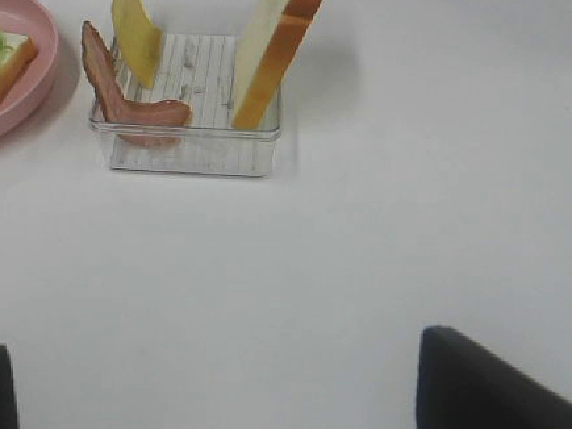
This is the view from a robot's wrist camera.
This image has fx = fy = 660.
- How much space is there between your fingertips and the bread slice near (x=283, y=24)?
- 351 millimetres.
